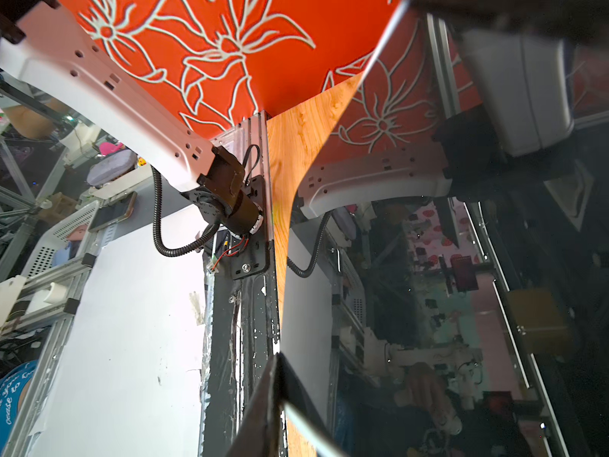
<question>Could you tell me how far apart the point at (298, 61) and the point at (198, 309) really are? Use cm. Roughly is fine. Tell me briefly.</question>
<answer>About 52 centimeters apart.</answer>
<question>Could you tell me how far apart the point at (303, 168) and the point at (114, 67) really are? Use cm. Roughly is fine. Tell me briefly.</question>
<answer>About 30 centimeters apart.</answer>
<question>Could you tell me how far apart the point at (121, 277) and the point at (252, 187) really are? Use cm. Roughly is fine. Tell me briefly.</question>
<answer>About 35 centimeters apart.</answer>
